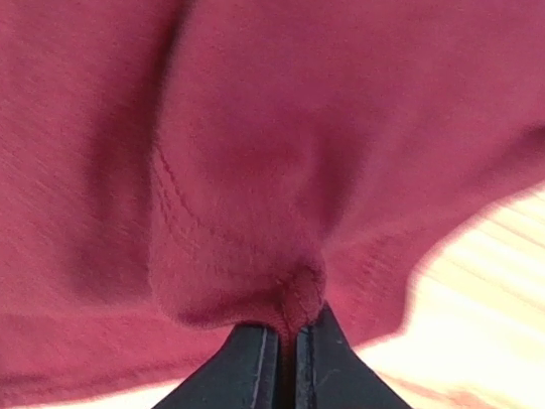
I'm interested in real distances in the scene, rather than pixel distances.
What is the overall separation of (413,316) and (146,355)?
10.0 cm

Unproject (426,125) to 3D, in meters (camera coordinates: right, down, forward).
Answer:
(0.047, -0.024, 0.196)

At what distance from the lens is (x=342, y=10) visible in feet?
0.59

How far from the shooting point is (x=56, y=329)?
211 mm

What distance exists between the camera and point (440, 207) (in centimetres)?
21.2

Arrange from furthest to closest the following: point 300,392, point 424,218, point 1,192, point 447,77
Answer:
1. point 424,218
2. point 447,77
3. point 1,192
4. point 300,392

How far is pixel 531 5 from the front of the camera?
0.626ft

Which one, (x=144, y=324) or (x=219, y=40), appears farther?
(x=144, y=324)

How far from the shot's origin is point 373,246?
0.712 ft

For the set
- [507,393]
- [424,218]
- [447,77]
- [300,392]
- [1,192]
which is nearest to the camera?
[300,392]

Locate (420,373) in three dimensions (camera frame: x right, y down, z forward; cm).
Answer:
(6.1, 6.9, 26.3)

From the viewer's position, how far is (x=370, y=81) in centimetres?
18.8

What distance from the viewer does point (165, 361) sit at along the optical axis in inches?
8.94

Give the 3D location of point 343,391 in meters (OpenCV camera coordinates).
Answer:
(0.010, 0.026, 0.088)

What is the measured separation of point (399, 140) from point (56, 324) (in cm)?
12.3

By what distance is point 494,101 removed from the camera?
200mm

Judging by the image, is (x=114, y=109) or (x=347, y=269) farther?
(x=347, y=269)

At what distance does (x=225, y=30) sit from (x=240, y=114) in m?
0.02

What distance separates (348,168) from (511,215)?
0.07m

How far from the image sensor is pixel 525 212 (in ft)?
0.75

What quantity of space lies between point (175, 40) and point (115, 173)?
0.04 m

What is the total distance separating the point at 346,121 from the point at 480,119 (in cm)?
4.5
